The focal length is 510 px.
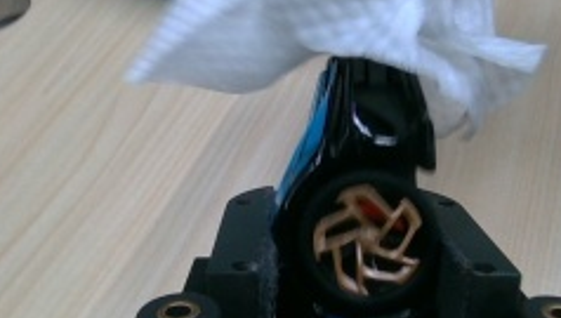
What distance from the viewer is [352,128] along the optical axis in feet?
0.31

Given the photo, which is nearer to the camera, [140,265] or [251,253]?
[251,253]

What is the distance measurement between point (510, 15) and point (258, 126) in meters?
0.16

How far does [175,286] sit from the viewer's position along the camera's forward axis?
21.1 cm

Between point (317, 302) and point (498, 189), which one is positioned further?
point (498, 189)

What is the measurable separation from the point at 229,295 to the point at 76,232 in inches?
7.31

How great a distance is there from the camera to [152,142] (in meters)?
0.27

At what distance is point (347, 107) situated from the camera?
9.6cm

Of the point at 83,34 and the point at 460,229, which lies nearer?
the point at 460,229

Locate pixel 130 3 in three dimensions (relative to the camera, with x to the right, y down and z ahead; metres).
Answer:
(-0.099, -0.103, 0.351)

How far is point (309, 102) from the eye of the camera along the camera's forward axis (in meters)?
0.27

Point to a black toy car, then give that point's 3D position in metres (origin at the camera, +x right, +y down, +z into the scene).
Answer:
(366, 232), at (0.015, 0.013, 0.086)

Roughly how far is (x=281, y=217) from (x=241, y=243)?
0.01 metres

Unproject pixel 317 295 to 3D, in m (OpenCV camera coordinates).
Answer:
(0.006, 0.023, 0.084)

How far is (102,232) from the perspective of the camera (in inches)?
9.23

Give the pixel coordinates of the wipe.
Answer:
[350,1]

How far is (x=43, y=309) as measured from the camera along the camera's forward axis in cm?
21.4

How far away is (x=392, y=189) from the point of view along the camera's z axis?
0.09m

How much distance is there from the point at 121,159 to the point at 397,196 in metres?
0.20
